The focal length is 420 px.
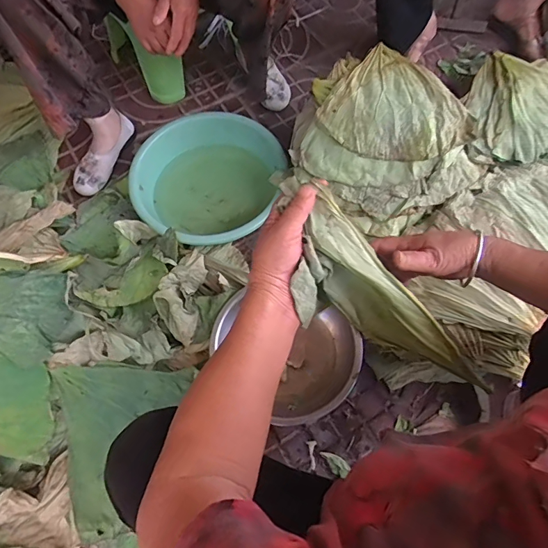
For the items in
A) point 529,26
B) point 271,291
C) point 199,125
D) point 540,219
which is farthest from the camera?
point 529,26

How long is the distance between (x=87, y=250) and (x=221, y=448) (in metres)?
0.677

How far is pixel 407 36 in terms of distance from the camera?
1097 mm

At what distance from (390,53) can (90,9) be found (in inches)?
23.21

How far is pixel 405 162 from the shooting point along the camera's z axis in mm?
782

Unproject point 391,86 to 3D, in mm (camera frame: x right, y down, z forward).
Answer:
(224, -358, 803)

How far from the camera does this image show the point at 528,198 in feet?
2.675

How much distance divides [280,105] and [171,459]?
980 millimetres

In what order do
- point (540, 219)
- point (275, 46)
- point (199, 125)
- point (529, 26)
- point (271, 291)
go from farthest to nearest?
point (275, 46) > point (529, 26) > point (199, 125) > point (540, 219) > point (271, 291)

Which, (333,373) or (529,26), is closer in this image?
(333,373)

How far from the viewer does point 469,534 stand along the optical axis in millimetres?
214

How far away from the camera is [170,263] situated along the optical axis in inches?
34.37

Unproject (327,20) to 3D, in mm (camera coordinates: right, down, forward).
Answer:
(162, -763, 1265)

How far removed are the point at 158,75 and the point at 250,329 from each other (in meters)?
0.951

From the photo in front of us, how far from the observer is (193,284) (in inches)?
34.78

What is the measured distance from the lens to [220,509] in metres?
0.270

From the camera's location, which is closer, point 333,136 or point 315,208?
point 315,208

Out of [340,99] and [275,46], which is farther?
[275,46]

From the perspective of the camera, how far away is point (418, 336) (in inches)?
17.47

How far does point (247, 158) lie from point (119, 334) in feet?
1.628

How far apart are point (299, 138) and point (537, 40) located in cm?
72.5

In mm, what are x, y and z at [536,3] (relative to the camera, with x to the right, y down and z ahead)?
(663, -682, 1061)

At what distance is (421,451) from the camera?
1.027ft
